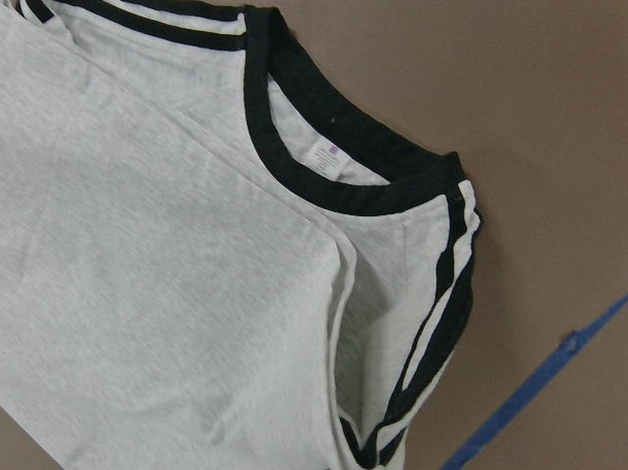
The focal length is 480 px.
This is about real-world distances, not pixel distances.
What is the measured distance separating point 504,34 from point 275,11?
0.150 m

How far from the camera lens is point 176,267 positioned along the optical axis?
33.7 cm

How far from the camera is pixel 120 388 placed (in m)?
0.358

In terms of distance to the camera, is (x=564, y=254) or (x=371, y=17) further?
(x=371, y=17)

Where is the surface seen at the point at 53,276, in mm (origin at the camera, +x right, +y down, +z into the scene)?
(-203, 33, 373)

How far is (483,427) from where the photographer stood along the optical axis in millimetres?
302

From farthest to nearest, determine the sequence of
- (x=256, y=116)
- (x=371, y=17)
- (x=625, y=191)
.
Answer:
(x=256, y=116), (x=371, y=17), (x=625, y=191)

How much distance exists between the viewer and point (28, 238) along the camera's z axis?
0.375 meters

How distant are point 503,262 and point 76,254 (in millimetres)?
305

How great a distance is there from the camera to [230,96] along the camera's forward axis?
1.101 ft

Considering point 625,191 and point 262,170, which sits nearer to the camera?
point 625,191

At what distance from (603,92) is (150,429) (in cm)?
37.2

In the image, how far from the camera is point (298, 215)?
321 mm

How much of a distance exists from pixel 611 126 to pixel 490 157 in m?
0.068

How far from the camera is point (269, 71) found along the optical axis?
0.329 meters

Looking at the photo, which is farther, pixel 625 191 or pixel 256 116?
pixel 256 116

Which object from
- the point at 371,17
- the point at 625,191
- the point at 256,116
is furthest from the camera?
the point at 256,116

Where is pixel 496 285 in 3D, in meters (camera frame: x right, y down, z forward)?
(0.113, 0.031, 0.295)

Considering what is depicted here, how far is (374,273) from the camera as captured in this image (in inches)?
12.20

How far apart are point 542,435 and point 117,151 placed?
0.342 metres

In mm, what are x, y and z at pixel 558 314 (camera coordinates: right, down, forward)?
(147, 48, 287)

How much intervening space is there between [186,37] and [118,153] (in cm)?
9.6

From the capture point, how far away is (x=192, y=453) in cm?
33.4
